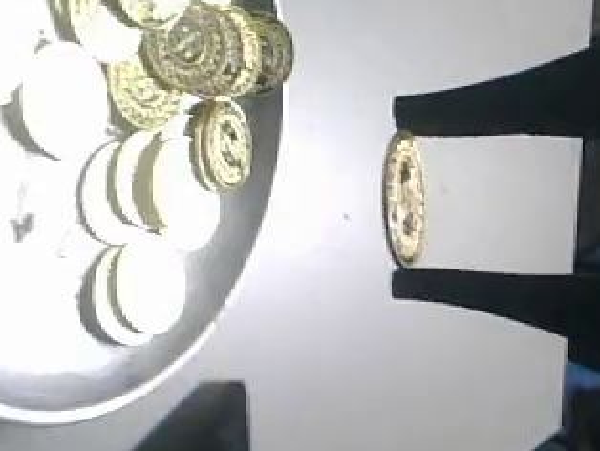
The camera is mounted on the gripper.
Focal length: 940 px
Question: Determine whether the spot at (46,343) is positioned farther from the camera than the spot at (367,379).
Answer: nope

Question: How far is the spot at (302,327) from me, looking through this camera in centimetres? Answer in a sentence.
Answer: The camera is 44.0 cm from the spot at (302,327).

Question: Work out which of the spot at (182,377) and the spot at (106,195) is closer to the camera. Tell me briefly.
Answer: The spot at (106,195), I think.

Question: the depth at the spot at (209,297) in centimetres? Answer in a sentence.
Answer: I'd say 35.2 cm.

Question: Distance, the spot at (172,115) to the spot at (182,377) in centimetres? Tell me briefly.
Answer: Close to 9.9 cm.

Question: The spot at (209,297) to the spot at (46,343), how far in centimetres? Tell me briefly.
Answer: Roughly 7.1 cm.

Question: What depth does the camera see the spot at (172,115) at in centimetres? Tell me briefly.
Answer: 33.5 cm.

